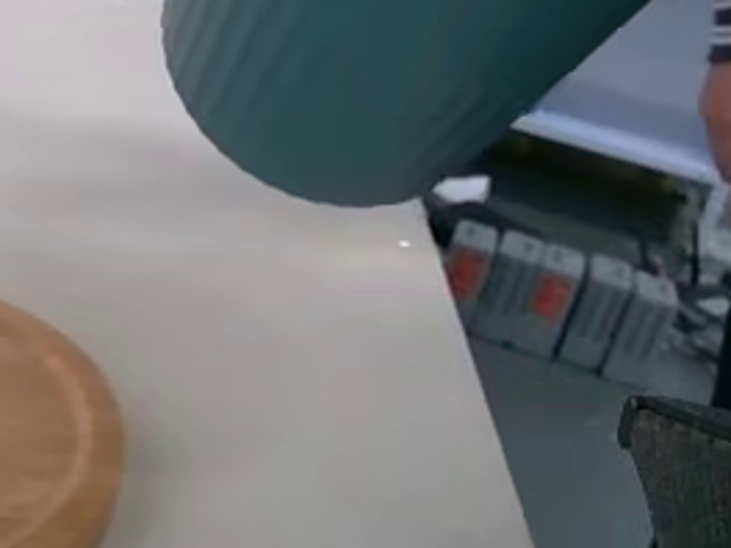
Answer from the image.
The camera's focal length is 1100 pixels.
Report the depth value at pixel <513, 513>. Use centimetres. 31.0 cm.
Report the depth value at pixel <87, 424>. Use centimetres. 26.8 cm.
Report the depth value at pixel <499, 48>. Use centimetres. 18.0 cm.
Report the depth value at pixel <380, 153>. Use centimetres. 20.9 cm.
Report the depth value at pixel <461, 78>. Use centimetres. 18.8 cm.
Report the depth value at pixel <452, 316>. Use centimetres. 40.9 cm.
What's the depth to pixel <483, 452>? Use centimetres. Estimated at 33.4 cm.
distance pixel <513, 513> and pixel <461, 78>
Use centimetres. They're about 15.9 cm apart.
